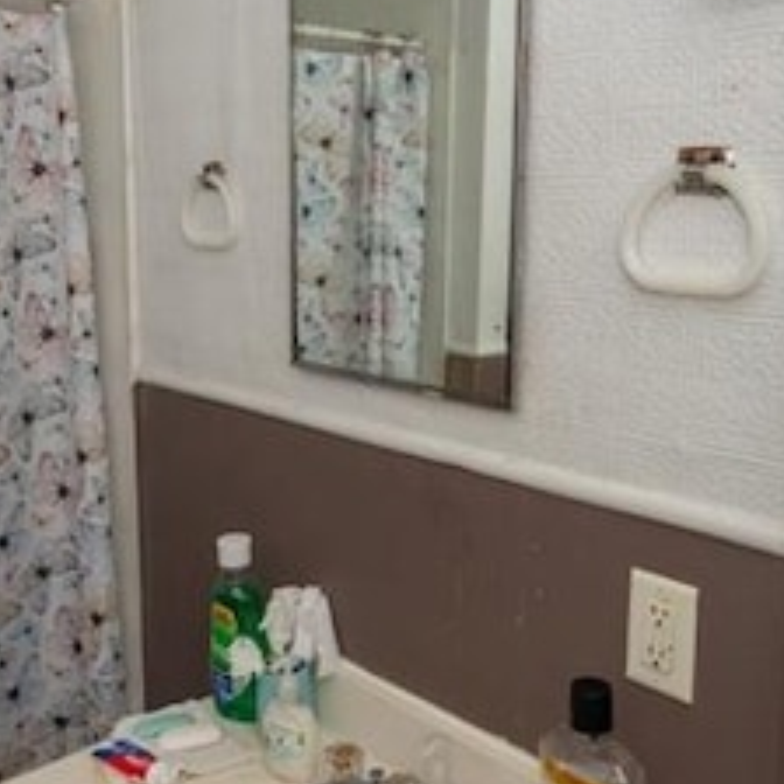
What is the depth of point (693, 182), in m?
0.825
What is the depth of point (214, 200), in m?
1.400
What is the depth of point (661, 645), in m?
0.890
